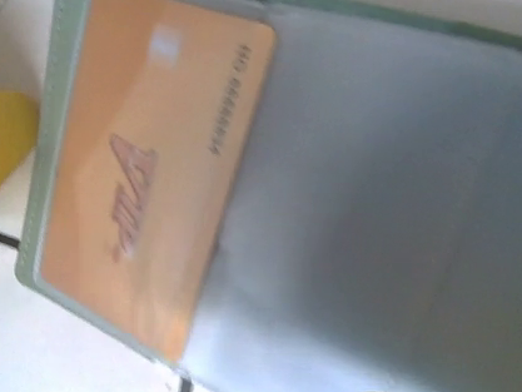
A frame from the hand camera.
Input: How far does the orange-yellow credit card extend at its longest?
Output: 90 mm
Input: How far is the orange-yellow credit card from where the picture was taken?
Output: 126 mm
